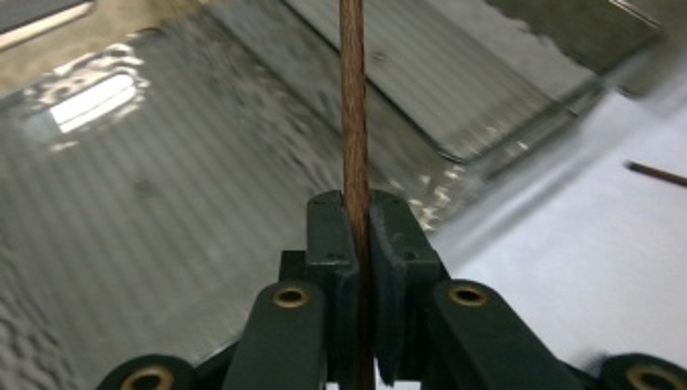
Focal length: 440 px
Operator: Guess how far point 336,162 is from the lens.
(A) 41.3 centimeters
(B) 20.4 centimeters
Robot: B
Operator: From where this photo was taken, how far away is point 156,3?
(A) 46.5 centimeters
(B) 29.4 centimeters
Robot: B
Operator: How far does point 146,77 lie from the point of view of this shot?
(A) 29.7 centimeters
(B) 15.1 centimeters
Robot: A
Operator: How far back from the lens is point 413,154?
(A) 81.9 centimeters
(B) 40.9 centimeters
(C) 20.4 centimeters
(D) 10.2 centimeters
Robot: C
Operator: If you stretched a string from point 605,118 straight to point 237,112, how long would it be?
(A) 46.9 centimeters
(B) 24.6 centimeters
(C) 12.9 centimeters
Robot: B
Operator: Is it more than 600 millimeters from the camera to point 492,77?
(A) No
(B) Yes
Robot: A
